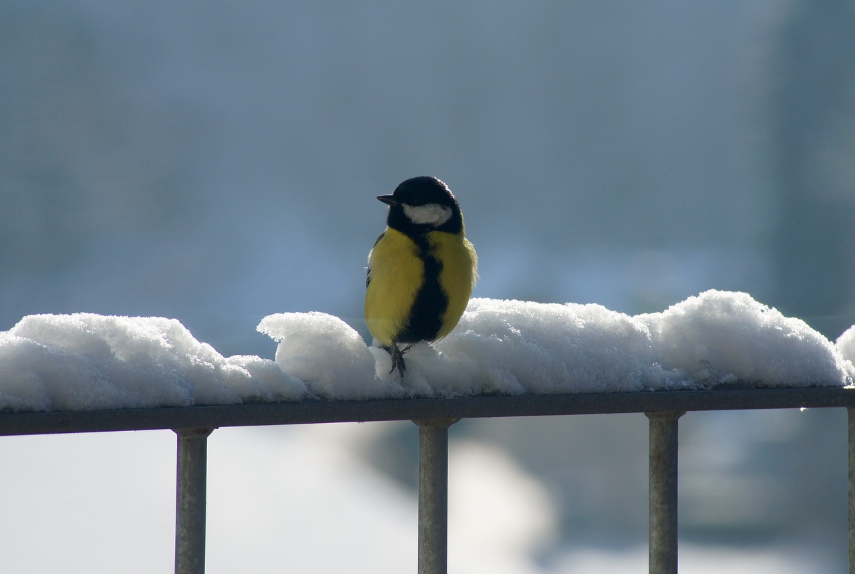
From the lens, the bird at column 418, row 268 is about 62.8 centimeters away.
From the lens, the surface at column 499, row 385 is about 51.4 centimeters away.
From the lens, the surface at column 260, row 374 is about 49.3 centimeters away.
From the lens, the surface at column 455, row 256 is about 64.1 centimeters away.
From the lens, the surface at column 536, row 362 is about 52.2 centimeters away.
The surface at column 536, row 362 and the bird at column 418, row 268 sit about 12.5 centimeters from each other.
